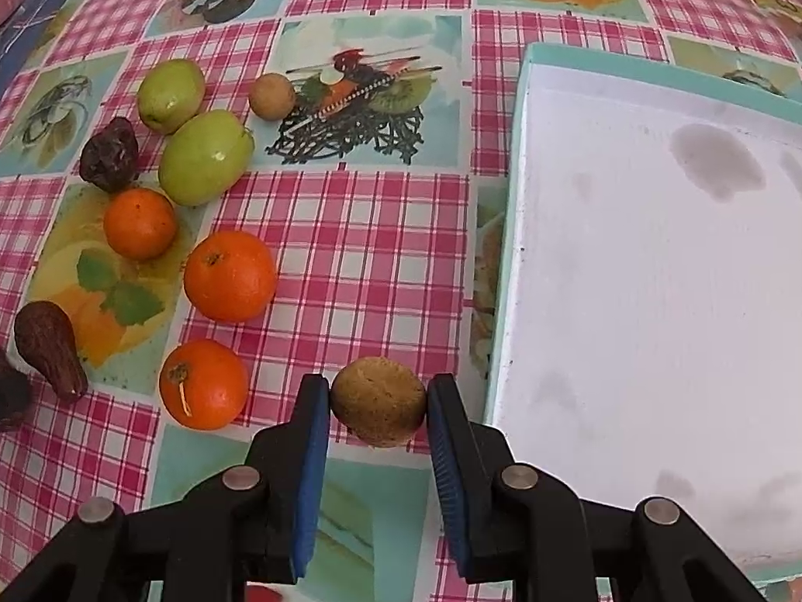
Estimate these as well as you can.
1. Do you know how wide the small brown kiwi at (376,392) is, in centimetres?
2.5
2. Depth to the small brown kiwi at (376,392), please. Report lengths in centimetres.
11.8
